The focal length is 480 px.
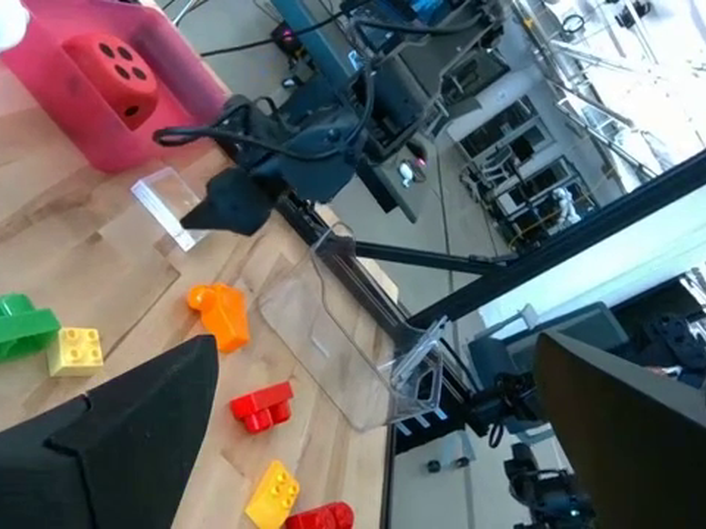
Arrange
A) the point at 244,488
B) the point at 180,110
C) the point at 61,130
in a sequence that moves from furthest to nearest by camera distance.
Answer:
the point at 180,110 → the point at 61,130 → the point at 244,488

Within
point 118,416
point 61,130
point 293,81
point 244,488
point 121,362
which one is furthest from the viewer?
point 293,81

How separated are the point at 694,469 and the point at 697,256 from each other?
4.583 meters

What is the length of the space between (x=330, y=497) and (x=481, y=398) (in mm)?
508

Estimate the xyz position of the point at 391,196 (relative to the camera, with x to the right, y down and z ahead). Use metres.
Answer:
(0.095, -0.168, 1.181)

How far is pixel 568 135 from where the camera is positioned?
505.3 centimetres

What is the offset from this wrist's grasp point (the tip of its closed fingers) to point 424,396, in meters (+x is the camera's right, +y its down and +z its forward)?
(0.091, 0.160, 0.544)

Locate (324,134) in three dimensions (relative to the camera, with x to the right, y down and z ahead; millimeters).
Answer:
(-24, -109, 398)

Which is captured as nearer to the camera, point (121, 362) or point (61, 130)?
point (121, 362)

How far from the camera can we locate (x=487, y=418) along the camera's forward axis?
3.042 ft

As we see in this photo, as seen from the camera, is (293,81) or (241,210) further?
(293,81)

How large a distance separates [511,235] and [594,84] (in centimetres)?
172.7

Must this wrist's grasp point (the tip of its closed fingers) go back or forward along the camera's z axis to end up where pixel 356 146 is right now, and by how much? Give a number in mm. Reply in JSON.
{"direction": "forward", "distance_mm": 288}

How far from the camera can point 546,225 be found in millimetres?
5122

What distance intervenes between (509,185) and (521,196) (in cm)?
16.5

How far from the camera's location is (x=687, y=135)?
4684mm

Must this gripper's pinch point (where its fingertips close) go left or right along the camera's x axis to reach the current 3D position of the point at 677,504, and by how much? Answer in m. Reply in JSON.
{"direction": "right", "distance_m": 0.041}

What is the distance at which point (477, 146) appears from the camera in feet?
16.960

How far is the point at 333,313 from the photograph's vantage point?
737mm

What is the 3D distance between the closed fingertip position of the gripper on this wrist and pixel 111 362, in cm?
35.1

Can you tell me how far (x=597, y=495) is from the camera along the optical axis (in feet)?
0.285

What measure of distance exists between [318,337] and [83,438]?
607 millimetres

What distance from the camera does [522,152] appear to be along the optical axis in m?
5.102

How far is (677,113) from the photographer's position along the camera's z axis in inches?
184.72

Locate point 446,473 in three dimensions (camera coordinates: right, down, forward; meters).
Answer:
(0.500, 1.126, 2.557)

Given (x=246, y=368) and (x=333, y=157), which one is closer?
(x=333, y=157)

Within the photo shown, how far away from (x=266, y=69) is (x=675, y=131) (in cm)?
396.3
